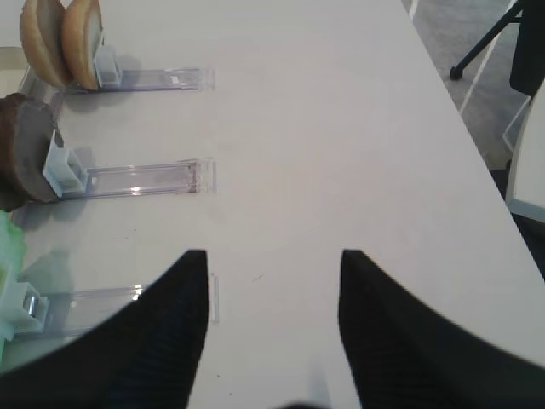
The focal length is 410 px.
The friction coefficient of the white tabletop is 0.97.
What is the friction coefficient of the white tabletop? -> The tabletop's friction coefficient is 0.97.
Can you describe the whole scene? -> Two dark gripper fingers reach in from the bottom over a white table that is mostly bare. Along the left side are three clear tracks with white blocks, next to tan discs, dark brown discs and something pale green. A grey floor and part of some dark furniture show at the upper right.
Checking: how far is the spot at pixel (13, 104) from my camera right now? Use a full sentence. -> The spot at pixel (13, 104) is at a depth of 0.280m.
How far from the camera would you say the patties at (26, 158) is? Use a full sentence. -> The patties at (26, 158) lies at roughly 0.283m from the camera.
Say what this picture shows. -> It shows a mostly empty white table with clear plastic tracks on the left holding tan and brown discs and something green, with two dark gripper fingers in the foreground.
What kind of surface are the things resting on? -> They are on a plain white tabletop.
